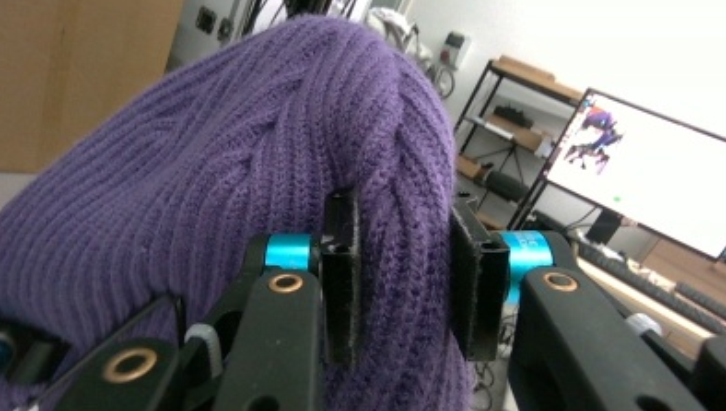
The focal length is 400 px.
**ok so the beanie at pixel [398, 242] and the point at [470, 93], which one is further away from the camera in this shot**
The point at [470, 93]

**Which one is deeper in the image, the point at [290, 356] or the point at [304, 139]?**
The point at [304, 139]

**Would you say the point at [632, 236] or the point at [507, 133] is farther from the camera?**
The point at [507, 133]

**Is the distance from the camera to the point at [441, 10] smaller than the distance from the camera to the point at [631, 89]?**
No

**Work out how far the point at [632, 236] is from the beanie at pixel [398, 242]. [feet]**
About 9.5 ft

